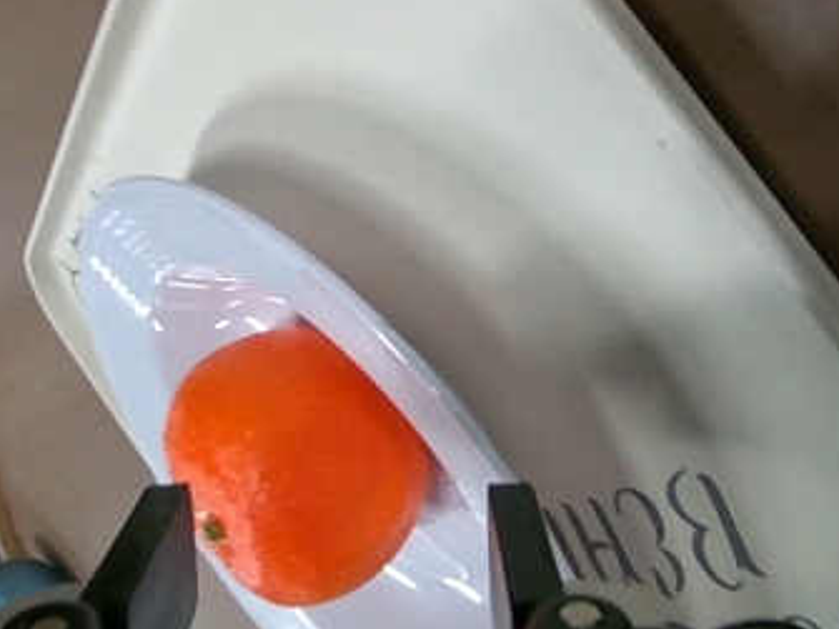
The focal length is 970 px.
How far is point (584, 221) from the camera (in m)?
0.195
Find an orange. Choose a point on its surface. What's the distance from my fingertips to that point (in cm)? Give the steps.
Where the fingertips would meet: pixel (338, 527), depth ≈ 16.4 cm
Orange: pixel (296, 467), depth ≈ 24.1 cm
Forward = object depth − fingertip depth = 24.1 − 16.4 = 7.7 cm
Right of the fingertips ≈ -1.5 cm
Down from the fingertips ≈ 1.3 cm
Straight-line distance = √(forward² + right² + down²) = √(7.7² + (-1.5)² + 1.3²) = 8.0 cm
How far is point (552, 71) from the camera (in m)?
0.182
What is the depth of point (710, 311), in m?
0.183
